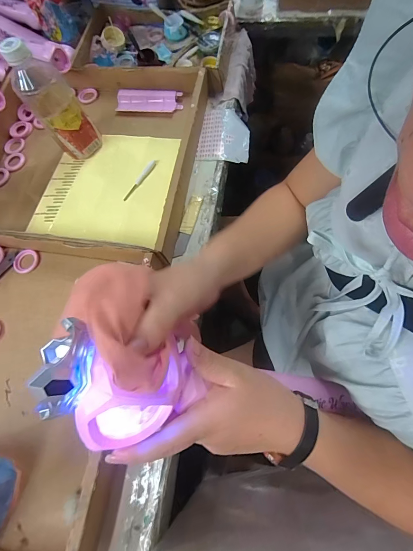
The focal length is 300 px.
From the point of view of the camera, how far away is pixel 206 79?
0.47 m

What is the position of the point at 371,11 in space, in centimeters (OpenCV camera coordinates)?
(11.6, -18.6, 17.6)

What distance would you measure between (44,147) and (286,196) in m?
0.45

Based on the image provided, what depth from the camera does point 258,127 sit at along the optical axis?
90.8 centimetres

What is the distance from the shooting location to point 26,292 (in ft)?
1.48

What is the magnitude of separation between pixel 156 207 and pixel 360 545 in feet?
1.58

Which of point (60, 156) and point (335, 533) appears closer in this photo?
point (335, 533)

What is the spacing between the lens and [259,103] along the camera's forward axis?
836mm

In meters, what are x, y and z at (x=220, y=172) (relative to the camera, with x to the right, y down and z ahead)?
(0.025, -0.178, 0.469)

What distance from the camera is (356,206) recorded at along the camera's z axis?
22.6 cm

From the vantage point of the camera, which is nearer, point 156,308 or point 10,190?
point 156,308

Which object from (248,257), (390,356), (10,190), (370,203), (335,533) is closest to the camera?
(370,203)

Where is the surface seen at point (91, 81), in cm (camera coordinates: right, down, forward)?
(-22.1, -37.8, 52.3)

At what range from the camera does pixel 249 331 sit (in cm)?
95.3

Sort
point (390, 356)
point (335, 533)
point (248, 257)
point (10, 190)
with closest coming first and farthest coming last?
point (390, 356) → point (248, 257) → point (335, 533) → point (10, 190)

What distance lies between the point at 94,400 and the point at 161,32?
691 millimetres

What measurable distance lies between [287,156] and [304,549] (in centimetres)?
95.1

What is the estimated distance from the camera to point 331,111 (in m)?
0.23

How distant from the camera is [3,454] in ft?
1.31

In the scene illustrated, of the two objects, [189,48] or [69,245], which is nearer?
[69,245]

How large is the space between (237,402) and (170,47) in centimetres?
66.1

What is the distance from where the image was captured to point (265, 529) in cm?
40.5

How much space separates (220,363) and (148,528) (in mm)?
231
